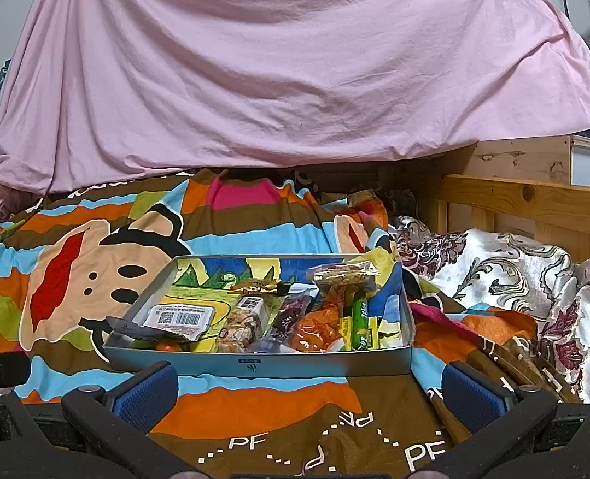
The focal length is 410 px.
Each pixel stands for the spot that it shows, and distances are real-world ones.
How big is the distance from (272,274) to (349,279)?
6.98 inches

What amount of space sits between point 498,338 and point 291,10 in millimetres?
794

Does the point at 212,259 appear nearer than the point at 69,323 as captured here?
No

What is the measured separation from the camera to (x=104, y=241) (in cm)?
64.8

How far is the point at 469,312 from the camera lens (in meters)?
0.381

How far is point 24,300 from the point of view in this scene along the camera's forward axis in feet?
1.771

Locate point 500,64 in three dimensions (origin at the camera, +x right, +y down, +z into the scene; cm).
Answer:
(40.3, -35.8, 68.9)

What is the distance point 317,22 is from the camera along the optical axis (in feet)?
2.602

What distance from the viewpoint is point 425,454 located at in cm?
25.1

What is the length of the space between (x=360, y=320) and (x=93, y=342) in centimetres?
34.9

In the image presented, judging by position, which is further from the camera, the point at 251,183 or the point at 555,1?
the point at 555,1

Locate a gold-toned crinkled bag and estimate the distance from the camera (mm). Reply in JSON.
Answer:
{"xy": [346, 275], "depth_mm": 481}

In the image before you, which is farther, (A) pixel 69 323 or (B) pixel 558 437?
(A) pixel 69 323

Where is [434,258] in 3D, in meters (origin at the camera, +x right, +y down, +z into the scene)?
(0.210, 0.027, 0.593)

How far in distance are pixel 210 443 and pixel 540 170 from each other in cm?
56.0

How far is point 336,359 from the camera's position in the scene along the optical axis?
0.394 m

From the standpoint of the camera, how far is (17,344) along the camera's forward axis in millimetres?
451

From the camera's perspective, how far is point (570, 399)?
0.215 m
